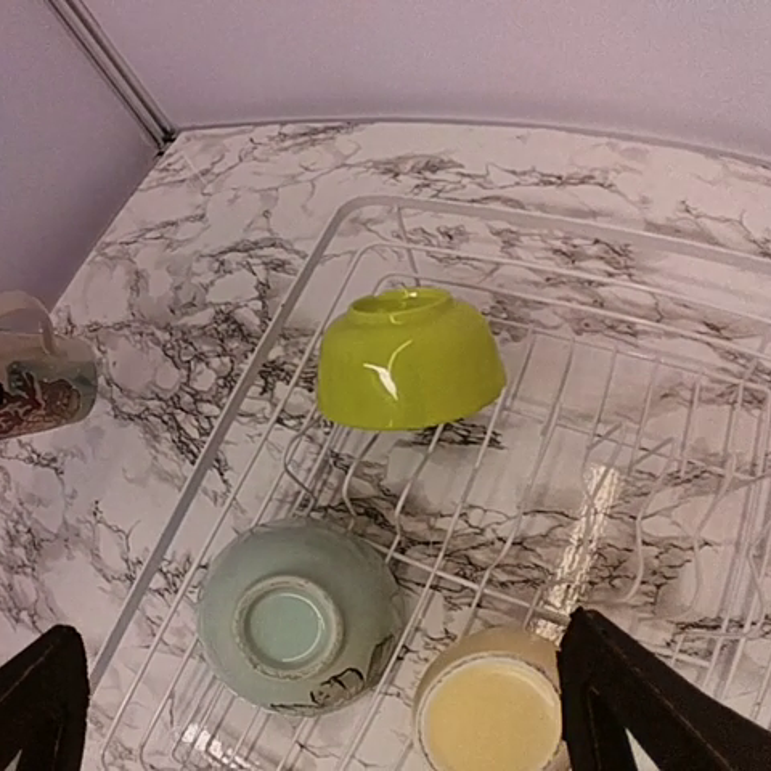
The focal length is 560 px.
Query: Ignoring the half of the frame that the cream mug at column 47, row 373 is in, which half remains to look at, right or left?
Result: right
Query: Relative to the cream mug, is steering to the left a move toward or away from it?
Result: toward
